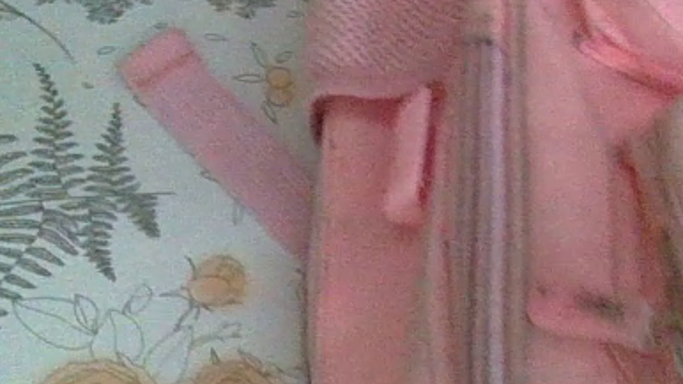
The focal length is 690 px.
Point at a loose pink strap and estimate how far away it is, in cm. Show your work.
Pixel: (214, 126)
Opposite edges: (204, 169), (258, 118)
Apparent span = √((258 − 204)² + (169 − 118)²) = 74 px
True span ≈ 2.8 cm
Distance = focal length × true span / apparent span = 690 × 2.8 / 74 = 26.1 cm
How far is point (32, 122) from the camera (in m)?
0.228
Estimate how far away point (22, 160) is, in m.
0.224
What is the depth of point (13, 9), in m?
0.235
